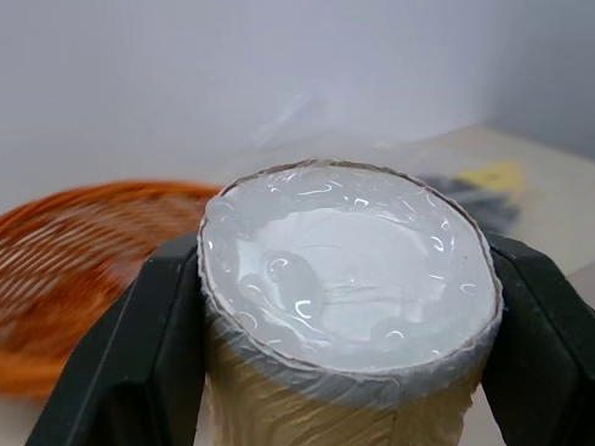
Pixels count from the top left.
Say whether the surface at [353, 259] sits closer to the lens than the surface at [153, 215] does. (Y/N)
Y
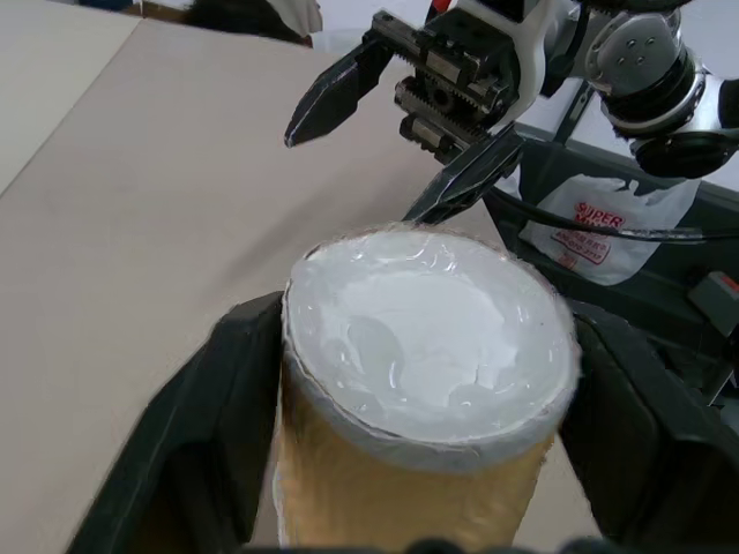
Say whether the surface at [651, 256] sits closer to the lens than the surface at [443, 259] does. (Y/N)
N
